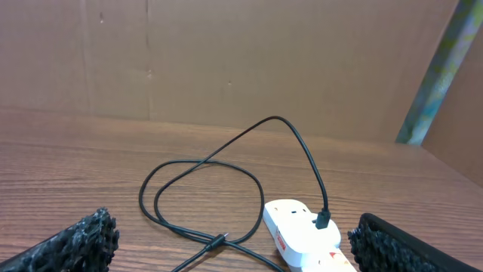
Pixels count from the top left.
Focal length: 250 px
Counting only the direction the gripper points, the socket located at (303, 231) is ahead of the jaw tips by 0.13 meters.
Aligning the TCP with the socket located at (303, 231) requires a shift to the right.
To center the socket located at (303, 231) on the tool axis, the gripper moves 0.07 meters to the right and 0.14 meters down.
